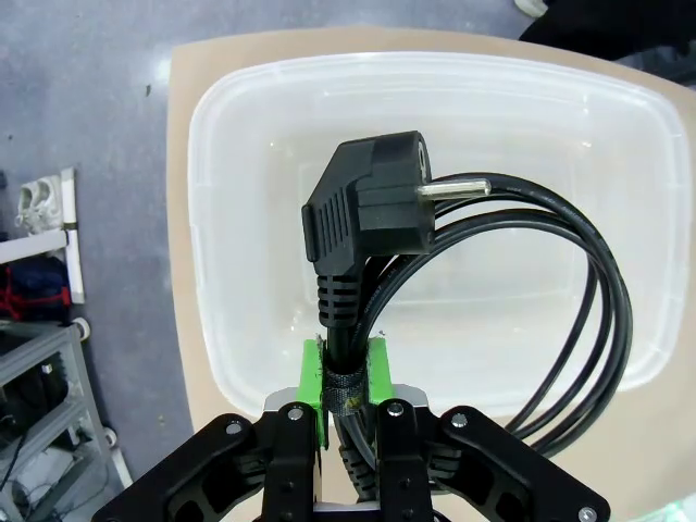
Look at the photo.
The distance from the spot at pixel x=115, y=116 to the large angled plug near x=364, y=212 is 142.4 cm.
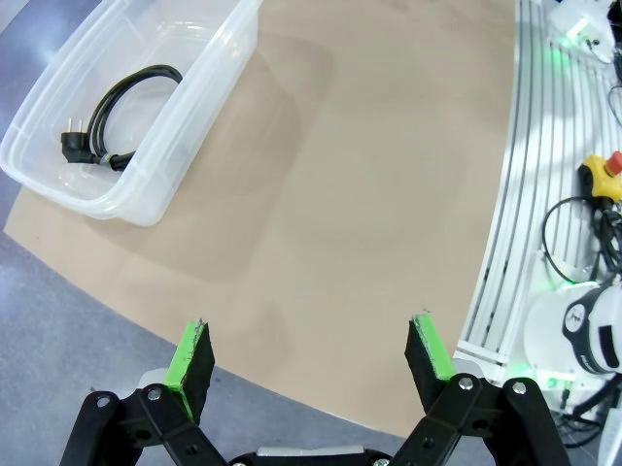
The distance from the bin near x=209, y=106 to the spot at pixel x=556, y=161 is 61.5 cm.
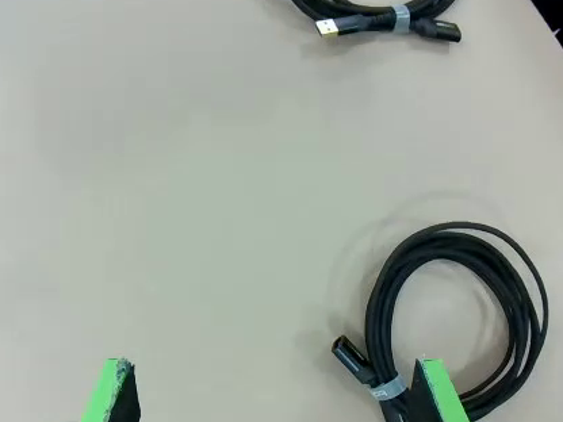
The distance from the spot at pixel x=25, y=352 to the worktop near x=94, y=185 is 12.2 cm.
